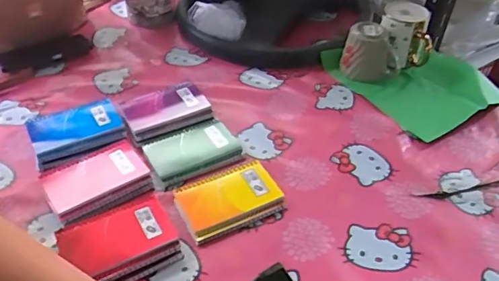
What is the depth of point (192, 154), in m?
0.743
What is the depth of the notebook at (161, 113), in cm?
81.7
